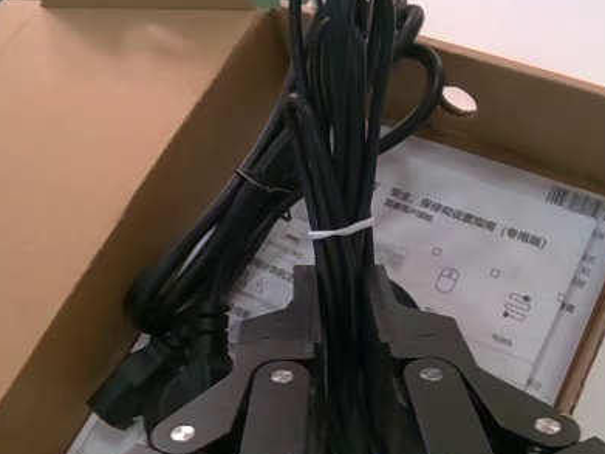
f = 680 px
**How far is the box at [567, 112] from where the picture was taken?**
about 26.9 centimeters

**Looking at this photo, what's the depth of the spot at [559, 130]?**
about 27.9 centimeters

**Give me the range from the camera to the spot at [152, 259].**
about 28.7 centimeters

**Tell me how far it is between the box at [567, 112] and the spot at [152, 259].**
about 17.9 centimeters

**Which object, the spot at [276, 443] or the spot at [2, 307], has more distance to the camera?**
the spot at [2, 307]

